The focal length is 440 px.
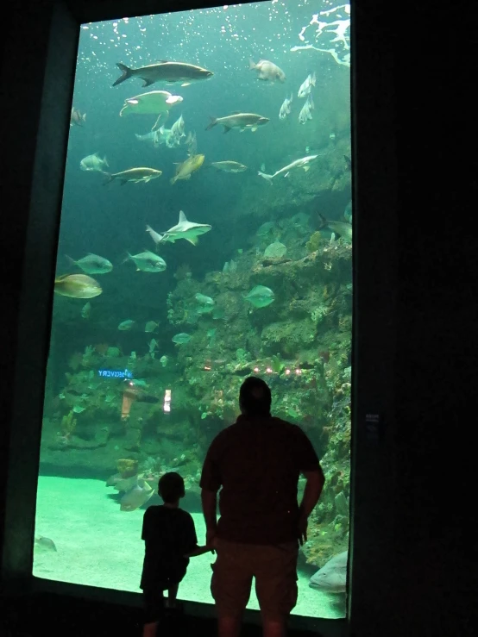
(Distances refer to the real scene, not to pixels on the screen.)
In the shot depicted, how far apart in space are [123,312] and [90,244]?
31.1 ft

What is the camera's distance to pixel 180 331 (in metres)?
15.8

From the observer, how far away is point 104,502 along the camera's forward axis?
10.5 metres

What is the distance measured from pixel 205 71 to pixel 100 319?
12038 millimetres

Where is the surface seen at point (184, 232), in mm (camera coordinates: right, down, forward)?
(-1086, -1711, 8711)

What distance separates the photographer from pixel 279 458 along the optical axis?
5.98 ft

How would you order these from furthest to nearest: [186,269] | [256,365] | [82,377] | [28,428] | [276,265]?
1. [186,269]
2. [82,377]
3. [276,265]
4. [256,365]
5. [28,428]

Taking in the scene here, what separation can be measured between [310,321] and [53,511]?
7.30 m

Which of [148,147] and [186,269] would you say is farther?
[148,147]

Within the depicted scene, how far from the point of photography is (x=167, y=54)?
99.2ft

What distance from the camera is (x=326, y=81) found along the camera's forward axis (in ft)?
74.8

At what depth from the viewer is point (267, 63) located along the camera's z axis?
1134 centimetres

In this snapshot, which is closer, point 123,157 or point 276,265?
point 276,265

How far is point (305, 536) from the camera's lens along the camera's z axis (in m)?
1.92

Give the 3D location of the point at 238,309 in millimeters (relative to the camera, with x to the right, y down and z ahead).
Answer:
(-12, -248, 12633)

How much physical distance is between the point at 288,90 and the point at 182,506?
1018 inches

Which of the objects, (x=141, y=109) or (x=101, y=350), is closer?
(x=141, y=109)

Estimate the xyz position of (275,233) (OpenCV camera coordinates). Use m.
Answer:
(1.28, -2.97, 15.29)

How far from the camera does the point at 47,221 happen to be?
9.70 feet

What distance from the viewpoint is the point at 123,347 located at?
58.4 feet

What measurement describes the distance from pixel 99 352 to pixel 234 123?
377 inches

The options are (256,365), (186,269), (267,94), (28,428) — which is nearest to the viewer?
(28,428)

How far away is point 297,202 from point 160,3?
14.7 meters
